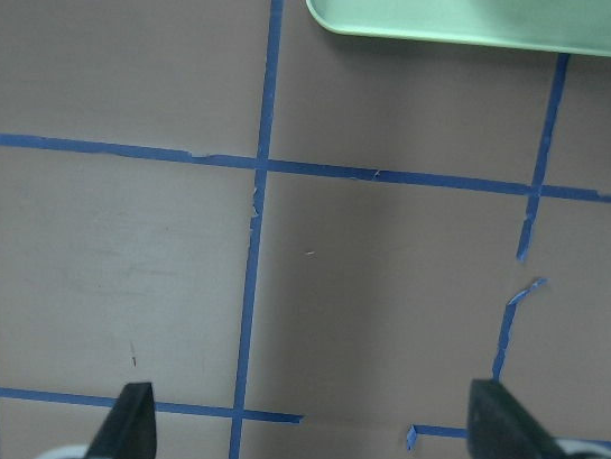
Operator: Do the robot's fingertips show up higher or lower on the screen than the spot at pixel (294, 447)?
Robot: In the camera image, the robot's fingertips appear higher than the spot at pixel (294, 447).
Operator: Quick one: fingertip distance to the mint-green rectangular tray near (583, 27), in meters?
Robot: Around 0.426m, I'd say.
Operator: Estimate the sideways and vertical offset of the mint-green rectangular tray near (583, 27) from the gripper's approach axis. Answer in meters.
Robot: You'd move 0.234m to the right and 0.174m up.
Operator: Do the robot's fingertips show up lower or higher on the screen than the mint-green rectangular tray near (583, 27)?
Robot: The robot's fingertips are lower in the picture.
